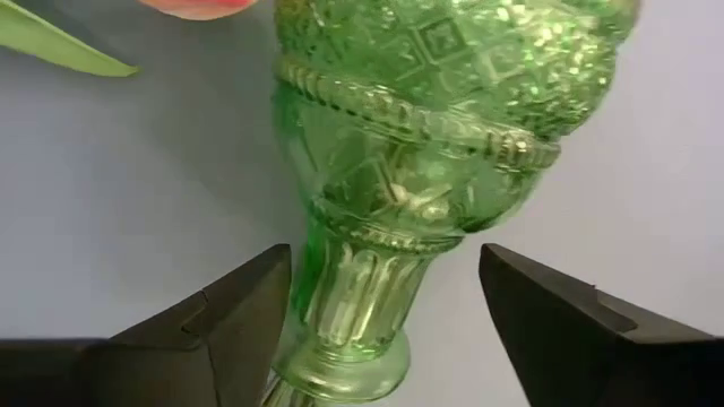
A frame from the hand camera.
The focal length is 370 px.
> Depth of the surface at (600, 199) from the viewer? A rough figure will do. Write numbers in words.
fifteen centimetres
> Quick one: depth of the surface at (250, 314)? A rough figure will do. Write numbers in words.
seven centimetres
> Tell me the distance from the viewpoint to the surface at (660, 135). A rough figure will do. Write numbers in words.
fifteen centimetres
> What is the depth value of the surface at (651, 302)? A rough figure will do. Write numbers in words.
seventeen centimetres
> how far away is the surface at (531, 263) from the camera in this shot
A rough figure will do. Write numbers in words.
nine centimetres
